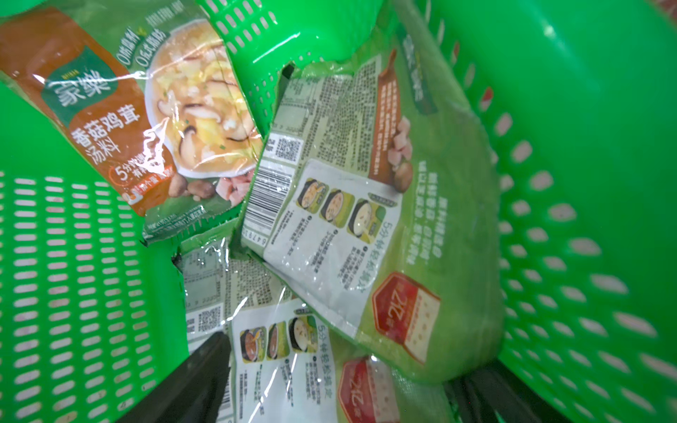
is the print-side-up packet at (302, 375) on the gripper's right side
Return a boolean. False
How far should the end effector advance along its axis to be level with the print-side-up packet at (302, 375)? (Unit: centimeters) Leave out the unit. 0.8
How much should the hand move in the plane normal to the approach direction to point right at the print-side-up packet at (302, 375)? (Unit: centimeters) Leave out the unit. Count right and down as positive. -1.7, 3.6
